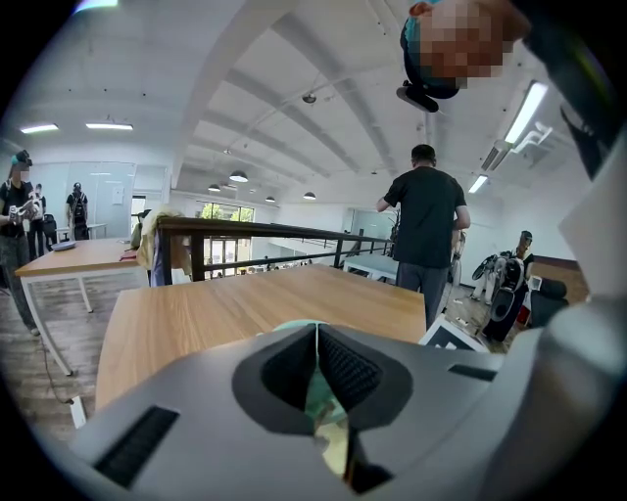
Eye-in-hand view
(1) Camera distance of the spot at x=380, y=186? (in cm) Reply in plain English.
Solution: It's roughly 492 cm from the lens.
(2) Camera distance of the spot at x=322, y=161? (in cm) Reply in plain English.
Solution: It's roughly 496 cm from the lens.
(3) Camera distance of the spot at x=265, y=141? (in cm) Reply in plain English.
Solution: It's roughly 362 cm from the lens.
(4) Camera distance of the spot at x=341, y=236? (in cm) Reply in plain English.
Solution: It's roughly 160 cm from the lens.
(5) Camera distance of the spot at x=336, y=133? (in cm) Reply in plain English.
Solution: It's roughly 329 cm from the lens.
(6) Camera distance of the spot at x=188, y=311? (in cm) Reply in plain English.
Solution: It's roughly 34 cm from the lens.
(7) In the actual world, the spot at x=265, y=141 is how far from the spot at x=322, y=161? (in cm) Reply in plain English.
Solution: Roughly 222 cm in a straight line.
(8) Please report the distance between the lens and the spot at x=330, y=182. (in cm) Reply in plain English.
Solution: About 577 cm from the camera.
